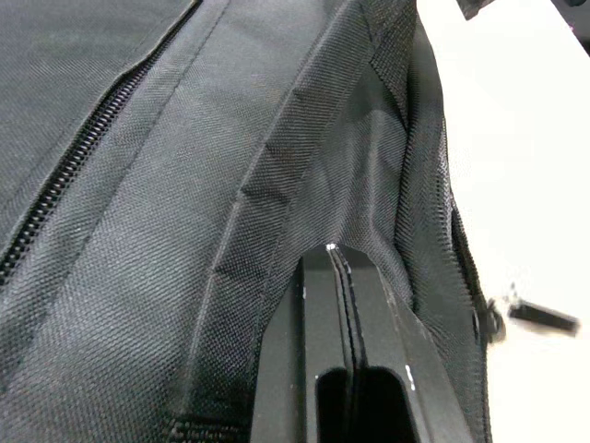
What distance is the spot at 280,262 from the camera at?
Options: 9 cm | 2 cm | 3 cm | 5 cm
-> 9 cm
Looking at this photo, what's the depth of the spot at 344,42?
Options: 20 cm | 7 cm | 11 cm | 34 cm
-> 11 cm
Find the distance between the spot at 106,188 and the camera.
Options: 1 cm | 8 cm | 4 cm | 2 cm
-> 8 cm
